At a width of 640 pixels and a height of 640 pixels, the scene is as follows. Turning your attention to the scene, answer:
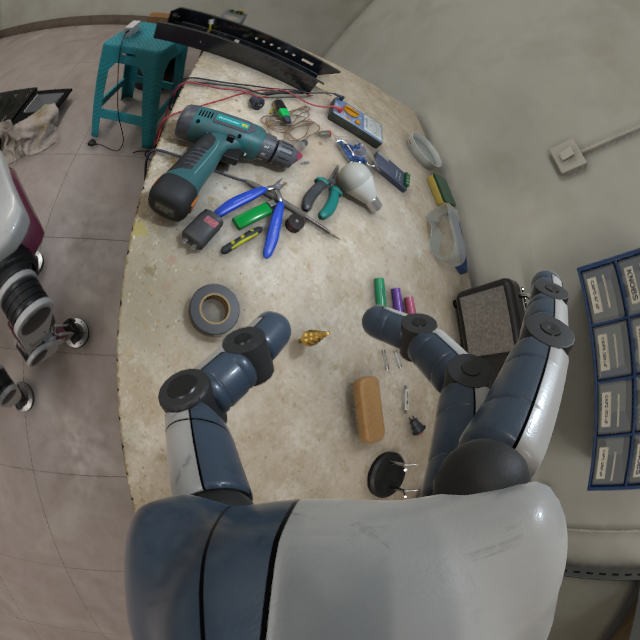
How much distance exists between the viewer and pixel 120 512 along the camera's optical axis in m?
0.577

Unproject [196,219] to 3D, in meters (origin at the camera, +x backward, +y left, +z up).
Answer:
(-0.289, 0.147, 0.119)

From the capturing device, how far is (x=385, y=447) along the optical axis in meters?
0.398

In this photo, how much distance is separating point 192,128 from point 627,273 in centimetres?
69.8

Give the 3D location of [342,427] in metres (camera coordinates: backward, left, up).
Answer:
(-0.364, -0.031, -0.150)

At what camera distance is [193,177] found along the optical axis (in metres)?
0.269

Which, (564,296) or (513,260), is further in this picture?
(513,260)

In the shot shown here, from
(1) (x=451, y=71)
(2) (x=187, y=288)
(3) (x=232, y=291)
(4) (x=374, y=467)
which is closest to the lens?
(2) (x=187, y=288)

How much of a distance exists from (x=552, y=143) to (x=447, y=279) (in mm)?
498

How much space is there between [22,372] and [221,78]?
100.8 centimetres

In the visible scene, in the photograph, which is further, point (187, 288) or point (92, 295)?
point (92, 295)

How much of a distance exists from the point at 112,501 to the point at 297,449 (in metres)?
0.818

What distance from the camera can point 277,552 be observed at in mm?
23

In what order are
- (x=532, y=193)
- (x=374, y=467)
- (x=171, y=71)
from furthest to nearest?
(x=171, y=71) → (x=532, y=193) → (x=374, y=467)

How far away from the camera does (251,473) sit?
28.5 centimetres

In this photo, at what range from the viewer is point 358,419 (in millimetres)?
356

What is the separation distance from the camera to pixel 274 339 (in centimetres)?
12.1

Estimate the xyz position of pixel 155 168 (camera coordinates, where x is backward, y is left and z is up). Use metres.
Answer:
(-0.286, 0.223, 0.205)

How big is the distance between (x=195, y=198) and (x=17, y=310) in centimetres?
35.3

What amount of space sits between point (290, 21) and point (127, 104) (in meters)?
1.361

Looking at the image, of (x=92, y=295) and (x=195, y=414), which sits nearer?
(x=195, y=414)

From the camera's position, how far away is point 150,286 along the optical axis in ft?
0.877

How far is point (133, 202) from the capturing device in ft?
2.631
